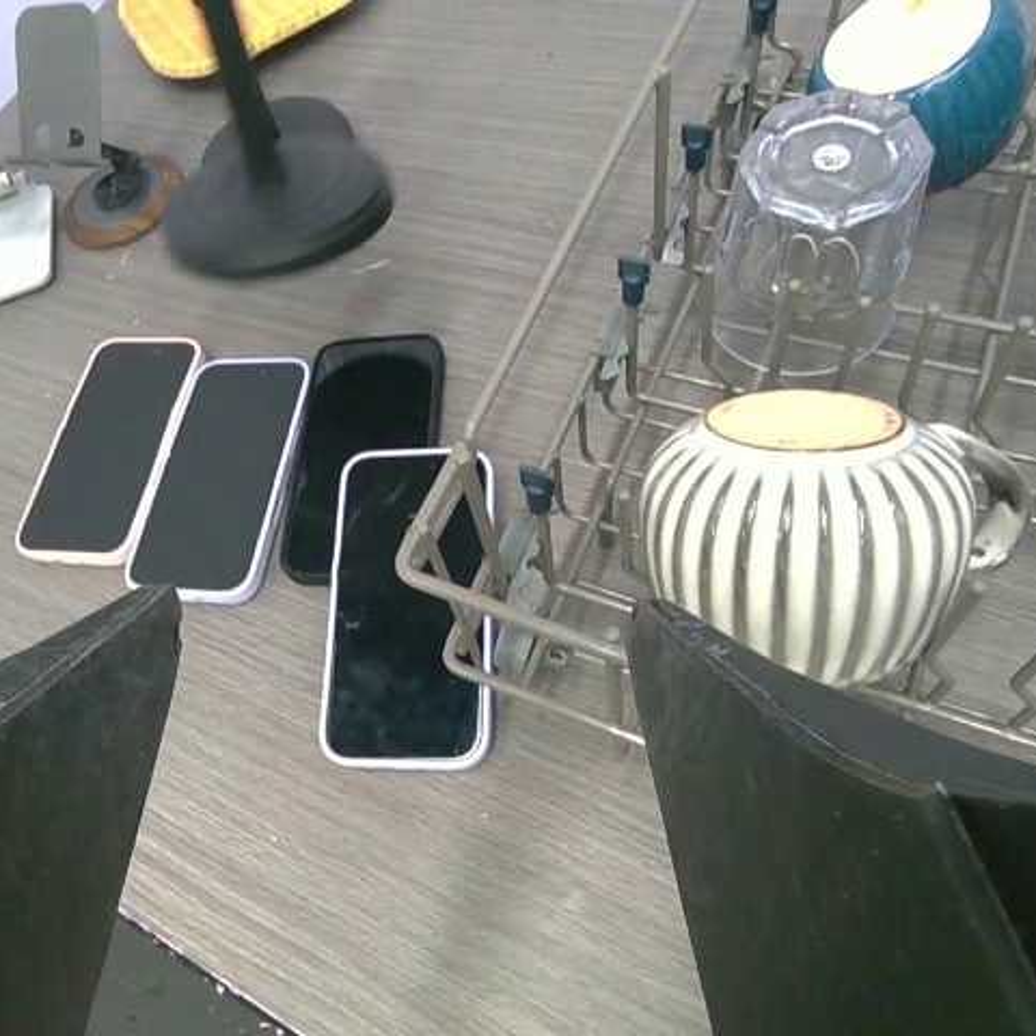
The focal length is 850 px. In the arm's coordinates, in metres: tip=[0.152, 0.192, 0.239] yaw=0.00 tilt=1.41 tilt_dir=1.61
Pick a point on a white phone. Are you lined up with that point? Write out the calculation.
White phone: at (102, 469)
Where the gripper would land if lowered vertically: (543, 841)
Gap right in the image ≈ -0.231 m
Gap up in the image ≈ 0.202 m
Image right, in the arm's axes = (cos(yaw), sin(yaw)) = (cos(0.00), sin(0.00)) = (1.000, 0.000)
Image up, in the arm's axes = (-sin(yaw), cos(yaw)) = (0.000, 1.000)
Move = gap right · image right + gap up · image up = -0.231 · (1.000, 0.000) + 0.202 · (0.000, 1.000) = (-0.231, 0.202) m
Goal = tip + move = (0.152, 0.192) + (-0.231, 0.202) = (-0.079, 0.394) m
Distance to move = √((-0.231)² + 0.202²) = 0.307 m
Lined up (within 0.02 m)? 0.307 ≥ 0.02, so no
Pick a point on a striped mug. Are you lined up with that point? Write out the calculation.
Striped mug: at (808, 519)
Where the gripper would land if lowered vertically: (543, 841)
Gap right in the image ≈ 0.094 m
Gap up in the image ≈ 0.059 m
Image right, in the arm's axes = (cos(yaw), sin(yaw)) = (cos(0.00), sin(0.00)) = (1.000, 0.000)
Image up, in the arm's axes = (-sin(yaw), cos(yaw)) = (0.000, 1.000)
Move = gap right · image right + gap up · image up = 0.094 · (1.000, 0.000) + 0.059 · (0.000, 1.000) = (0.094, 0.059) m
Goal = tip + move = (0.152, 0.192) + (0.094, 0.059) = (0.246, 0.251) m
Distance to move = √(0.094² + 0.059²) = 0.111 m
Lined up (within 0.02 m)? 0.111 ≥ 0.02, so no
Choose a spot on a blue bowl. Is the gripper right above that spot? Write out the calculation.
Blue bowl: at (965, 98)
Where the gripper would land if lowered vertically: (543, 841)
Gap right in the image ≈ 0.201 m
Gap up in the image ≈ 0.259 m
Image right, in the arm's axes = (cos(yaw), sin(yaw)) = (cos(0.00), sin(0.00)) = (1.000, 0.000)
Image up, in the arm's axes = (-sin(yaw), cos(yaw)) = (0.000, 1.000)
Move = gap right · image right + gap up · image up = 0.201 · (1.000, 0.000) + 0.259 · (0.000, 1.000) = (0.201, 0.259) m
Goal = tip + move = (0.152, 0.192) + (0.201, 0.259) = (0.353, 0.451) m
Distance to move = √(0.201² + 0.259²) = 0.328 m
Lined up (within 0.02 m)? 0.328 ≥ 0.02, so no
